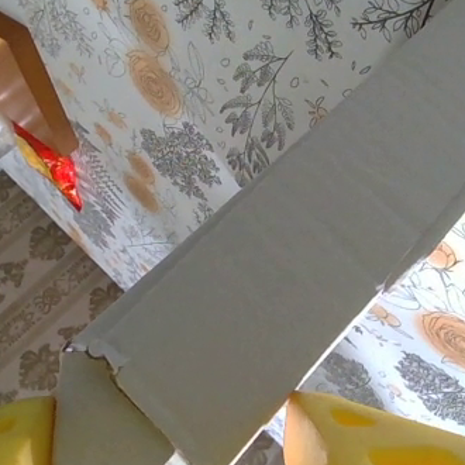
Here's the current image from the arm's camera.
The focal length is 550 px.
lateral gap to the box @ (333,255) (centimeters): 2.8 to the right
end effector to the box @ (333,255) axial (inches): 0.5
